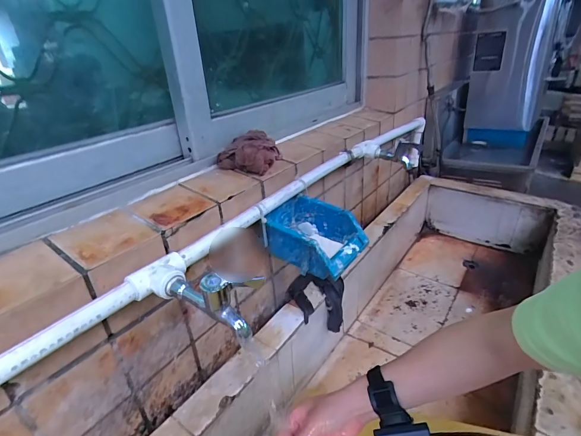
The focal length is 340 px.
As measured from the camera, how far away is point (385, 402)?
1.472 ft

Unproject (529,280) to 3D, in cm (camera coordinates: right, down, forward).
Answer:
(71.2, 18.5, 101.1)

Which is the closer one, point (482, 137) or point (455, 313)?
point (455, 313)

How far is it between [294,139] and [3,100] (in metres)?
0.535

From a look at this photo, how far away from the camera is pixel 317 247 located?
547 millimetres

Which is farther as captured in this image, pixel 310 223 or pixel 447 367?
pixel 310 223

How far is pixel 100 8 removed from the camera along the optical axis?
499 millimetres

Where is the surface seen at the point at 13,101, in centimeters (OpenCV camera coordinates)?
(-35.8, -15.1, 43.9)

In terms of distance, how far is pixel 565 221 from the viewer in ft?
3.206

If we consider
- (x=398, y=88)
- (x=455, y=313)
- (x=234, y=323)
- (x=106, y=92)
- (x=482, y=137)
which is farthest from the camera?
(x=482, y=137)

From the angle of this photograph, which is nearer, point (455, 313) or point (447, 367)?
point (447, 367)

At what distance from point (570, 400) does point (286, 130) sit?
2.326 ft

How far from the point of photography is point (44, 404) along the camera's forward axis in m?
0.386

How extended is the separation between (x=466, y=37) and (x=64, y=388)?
1.832 metres

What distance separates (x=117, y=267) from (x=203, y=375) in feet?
0.926

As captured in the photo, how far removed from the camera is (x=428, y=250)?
119.9cm

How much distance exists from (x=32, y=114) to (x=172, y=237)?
248mm

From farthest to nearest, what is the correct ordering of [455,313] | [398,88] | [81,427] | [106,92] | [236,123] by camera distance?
[398,88] → [455,313] → [236,123] → [106,92] → [81,427]

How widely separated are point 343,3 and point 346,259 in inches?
32.01

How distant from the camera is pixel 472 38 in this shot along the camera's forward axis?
1559 mm

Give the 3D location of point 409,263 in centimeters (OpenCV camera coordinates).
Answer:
(40.3, 15.4, 114.8)

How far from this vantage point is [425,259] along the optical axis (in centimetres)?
116.1

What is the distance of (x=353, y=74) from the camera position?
3.625 feet
